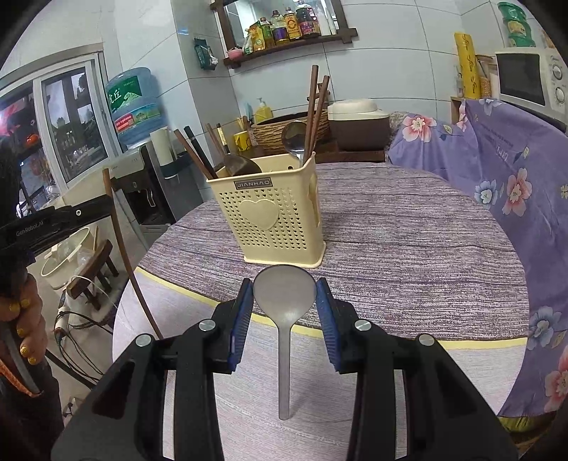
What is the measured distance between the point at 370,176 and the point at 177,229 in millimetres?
528

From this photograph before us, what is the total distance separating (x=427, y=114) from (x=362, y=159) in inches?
25.74

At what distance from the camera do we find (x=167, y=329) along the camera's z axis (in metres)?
0.271

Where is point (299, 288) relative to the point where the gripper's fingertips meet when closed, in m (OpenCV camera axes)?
(0.008, -0.001, -0.004)

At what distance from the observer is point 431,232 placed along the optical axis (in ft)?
1.015

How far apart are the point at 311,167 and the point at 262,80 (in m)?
1.151

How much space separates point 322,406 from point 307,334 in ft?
0.295

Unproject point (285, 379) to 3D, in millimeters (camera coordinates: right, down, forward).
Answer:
(1, 83, 99)

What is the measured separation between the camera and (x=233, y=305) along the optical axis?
0.093 metres

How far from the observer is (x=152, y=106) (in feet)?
2.629

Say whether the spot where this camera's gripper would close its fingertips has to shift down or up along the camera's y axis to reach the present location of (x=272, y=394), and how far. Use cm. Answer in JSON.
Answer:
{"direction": "down", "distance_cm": 13.4}

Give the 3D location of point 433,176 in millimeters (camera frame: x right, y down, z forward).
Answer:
(370, -130, 441)

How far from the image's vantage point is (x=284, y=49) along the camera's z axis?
0.896 metres

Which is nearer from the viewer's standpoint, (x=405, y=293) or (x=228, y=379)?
(x=228, y=379)

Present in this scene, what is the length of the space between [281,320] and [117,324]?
0.375 meters

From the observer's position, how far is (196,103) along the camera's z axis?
87.5 cm

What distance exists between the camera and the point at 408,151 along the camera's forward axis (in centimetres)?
65.6

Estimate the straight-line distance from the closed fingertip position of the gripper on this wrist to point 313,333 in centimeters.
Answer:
13.7

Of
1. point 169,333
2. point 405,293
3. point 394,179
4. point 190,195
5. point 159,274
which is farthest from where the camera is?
point 190,195

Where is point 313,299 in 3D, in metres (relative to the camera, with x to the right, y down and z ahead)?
(0.017, 0.041, 0.121)

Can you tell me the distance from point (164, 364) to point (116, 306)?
0.697 metres

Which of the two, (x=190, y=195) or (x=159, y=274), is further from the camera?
(x=190, y=195)

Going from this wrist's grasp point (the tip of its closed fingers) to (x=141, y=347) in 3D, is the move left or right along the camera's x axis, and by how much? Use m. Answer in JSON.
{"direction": "left", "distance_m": 0.052}

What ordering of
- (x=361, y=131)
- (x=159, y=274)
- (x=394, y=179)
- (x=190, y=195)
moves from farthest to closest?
1. (x=190, y=195)
2. (x=361, y=131)
3. (x=394, y=179)
4. (x=159, y=274)

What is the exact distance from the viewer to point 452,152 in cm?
57.9

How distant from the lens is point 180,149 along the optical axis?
1.002 metres

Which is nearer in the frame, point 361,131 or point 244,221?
point 244,221
